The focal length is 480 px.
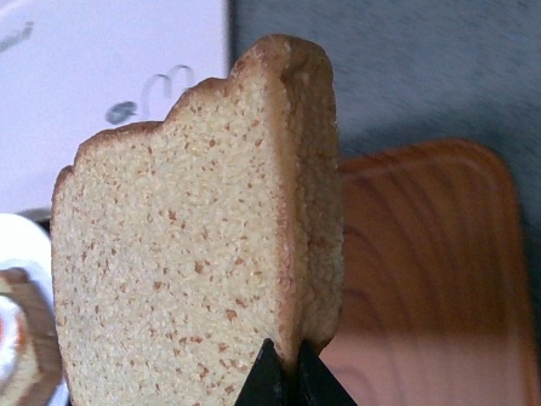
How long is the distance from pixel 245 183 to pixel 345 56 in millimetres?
232

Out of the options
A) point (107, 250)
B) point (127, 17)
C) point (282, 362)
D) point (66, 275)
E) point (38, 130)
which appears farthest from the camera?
point (38, 130)

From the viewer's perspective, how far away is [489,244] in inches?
9.53

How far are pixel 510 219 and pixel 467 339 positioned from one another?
6.1cm

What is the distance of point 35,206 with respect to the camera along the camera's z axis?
420 millimetres

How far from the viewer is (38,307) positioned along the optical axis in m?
0.34

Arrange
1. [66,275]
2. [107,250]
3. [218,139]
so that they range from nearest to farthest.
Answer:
[218,139], [107,250], [66,275]

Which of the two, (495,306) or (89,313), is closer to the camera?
(89,313)

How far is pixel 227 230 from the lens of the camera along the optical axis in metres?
0.11

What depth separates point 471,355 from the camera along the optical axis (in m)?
0.23

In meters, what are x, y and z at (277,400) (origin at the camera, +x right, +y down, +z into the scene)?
(0.001, 0.032, 0.077)

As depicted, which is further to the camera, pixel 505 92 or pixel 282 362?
pixel 505 92

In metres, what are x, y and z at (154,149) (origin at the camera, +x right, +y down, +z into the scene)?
(-0.031, -0.014, 0.130)

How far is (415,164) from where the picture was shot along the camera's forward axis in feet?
0.88

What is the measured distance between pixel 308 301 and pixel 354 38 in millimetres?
253

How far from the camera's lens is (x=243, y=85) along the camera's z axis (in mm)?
103

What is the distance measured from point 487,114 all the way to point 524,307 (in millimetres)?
99

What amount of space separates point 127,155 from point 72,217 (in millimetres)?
45

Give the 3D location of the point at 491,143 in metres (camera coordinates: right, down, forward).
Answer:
(0.111, -0.029, 0.255)

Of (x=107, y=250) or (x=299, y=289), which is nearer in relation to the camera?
(x=299, y=289)

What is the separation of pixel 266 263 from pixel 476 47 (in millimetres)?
228

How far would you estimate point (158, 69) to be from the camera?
382 millimetres

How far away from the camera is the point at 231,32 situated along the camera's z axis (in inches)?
14.02
